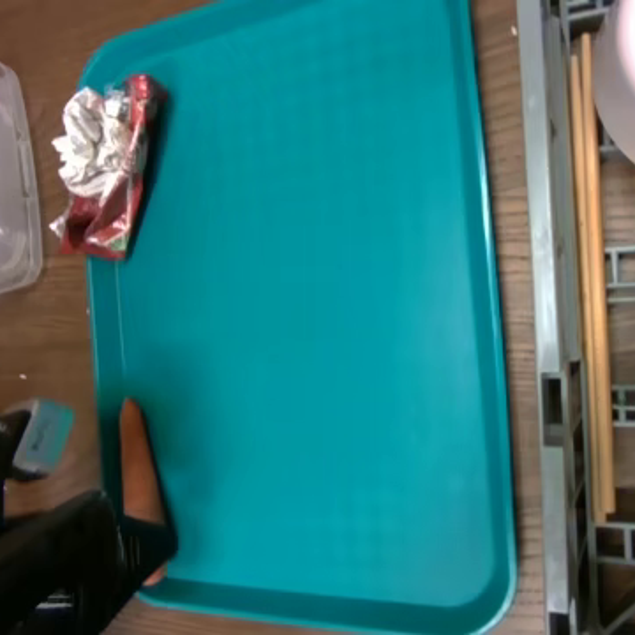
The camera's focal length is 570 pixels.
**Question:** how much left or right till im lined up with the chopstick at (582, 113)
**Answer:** Roughly 9.6 cm right for the chopstick at (582, 113).

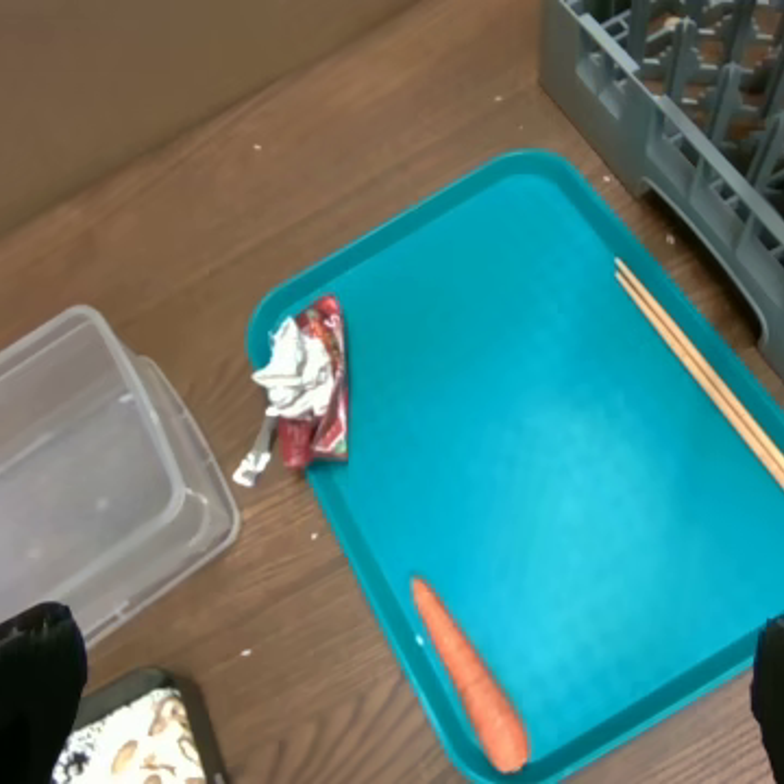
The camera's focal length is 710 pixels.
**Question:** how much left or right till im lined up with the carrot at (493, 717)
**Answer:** Roughly 4.4 cm right for the carrot at (493, 717).

